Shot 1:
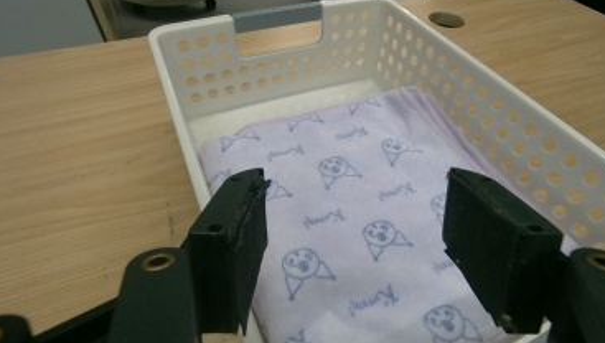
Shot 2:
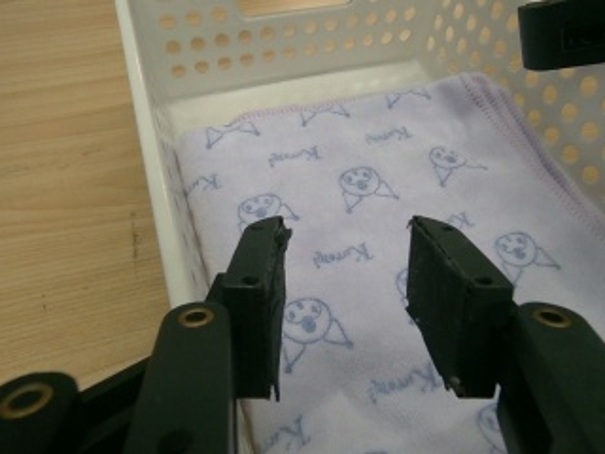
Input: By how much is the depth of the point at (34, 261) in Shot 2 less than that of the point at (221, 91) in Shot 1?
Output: 0.114m
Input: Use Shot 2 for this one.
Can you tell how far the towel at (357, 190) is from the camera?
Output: approximately 0.201m
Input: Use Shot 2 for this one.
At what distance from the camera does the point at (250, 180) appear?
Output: approximately 0.200m
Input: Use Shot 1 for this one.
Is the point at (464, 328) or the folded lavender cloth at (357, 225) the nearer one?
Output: the point at (464, 328)
